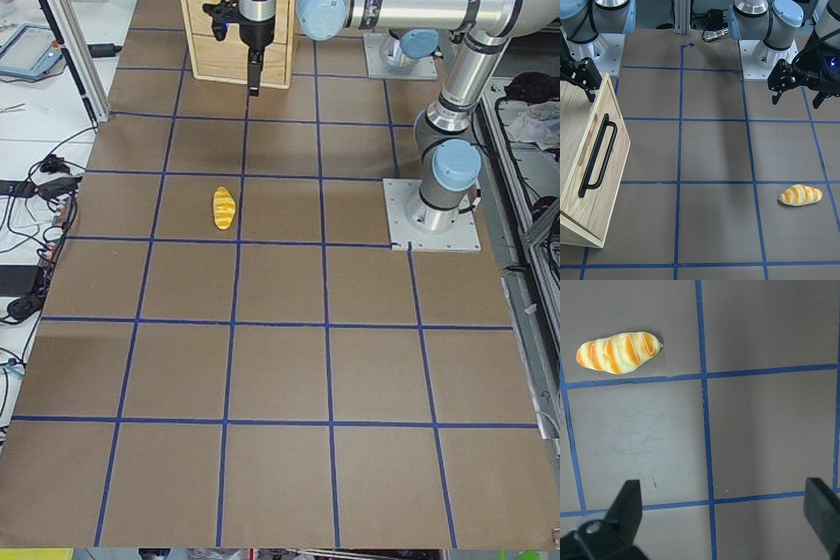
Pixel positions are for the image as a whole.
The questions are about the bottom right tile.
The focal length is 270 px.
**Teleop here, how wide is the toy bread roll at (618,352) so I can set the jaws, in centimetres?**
6.0 centimetres wide.

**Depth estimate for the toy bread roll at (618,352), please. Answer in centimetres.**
Close to 42.1 centimetres.

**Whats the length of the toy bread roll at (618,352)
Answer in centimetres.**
13.6 centimetres, roughly.

